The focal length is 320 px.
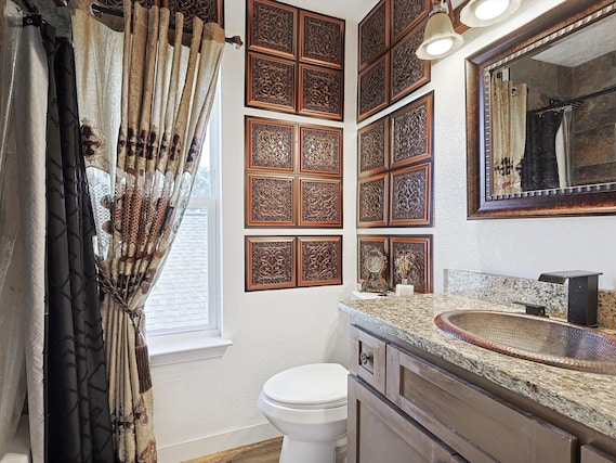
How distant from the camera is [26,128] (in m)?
1.04

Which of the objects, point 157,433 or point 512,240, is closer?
point 512,240

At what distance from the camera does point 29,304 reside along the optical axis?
101cm

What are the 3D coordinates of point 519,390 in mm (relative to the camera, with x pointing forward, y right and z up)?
(614, 394, -298)

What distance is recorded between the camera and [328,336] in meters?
2.03

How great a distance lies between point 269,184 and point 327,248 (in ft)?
1.80

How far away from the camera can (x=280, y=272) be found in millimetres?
1898

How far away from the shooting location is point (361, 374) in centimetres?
109

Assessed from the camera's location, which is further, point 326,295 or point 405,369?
point 326,295

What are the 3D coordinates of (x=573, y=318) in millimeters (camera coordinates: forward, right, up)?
(936, 750, -246)

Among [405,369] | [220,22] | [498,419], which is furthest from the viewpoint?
[220,22]

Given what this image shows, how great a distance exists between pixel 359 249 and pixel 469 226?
81cm

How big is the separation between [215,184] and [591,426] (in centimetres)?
171

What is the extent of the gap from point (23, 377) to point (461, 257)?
1759 millimetres

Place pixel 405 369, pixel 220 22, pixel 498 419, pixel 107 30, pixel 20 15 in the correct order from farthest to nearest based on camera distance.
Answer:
pixel 220 22
pixel 107 30
pixel 20 15
pixel 405 369
pixel 498 419

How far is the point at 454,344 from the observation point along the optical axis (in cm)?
78

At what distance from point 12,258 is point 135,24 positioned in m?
1.11

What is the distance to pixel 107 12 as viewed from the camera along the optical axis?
4.64 ft

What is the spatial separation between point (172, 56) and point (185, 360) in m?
1.52

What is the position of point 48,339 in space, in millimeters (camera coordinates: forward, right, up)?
(1143, -976, -406)

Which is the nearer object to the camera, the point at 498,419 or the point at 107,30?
the point at 498,419

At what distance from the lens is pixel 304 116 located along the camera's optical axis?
195 centimetres

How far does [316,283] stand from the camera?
78.4 inches
